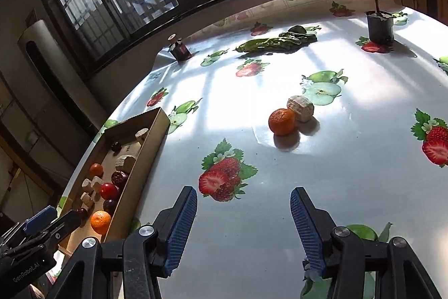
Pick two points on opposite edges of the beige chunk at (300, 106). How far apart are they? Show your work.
True span ≈ 3.7 cm
Edges: (292, 95), (310, 119)
Apparent span = √((310 − 292)² + (119 − 95)²) = 30 px
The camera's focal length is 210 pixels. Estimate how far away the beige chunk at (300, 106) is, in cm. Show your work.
Distance from the camera = focal length × true span / apparent span = 210 × 3.7 / 30 = 25.9 cm
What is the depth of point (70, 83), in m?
1.38
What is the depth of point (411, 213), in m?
0.13
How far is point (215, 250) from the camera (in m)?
0.18
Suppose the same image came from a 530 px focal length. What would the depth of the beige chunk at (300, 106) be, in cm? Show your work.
Distance from the camera = focal length × true span / apparent span = 530 × 3.7 / 30 = 65.4 cm
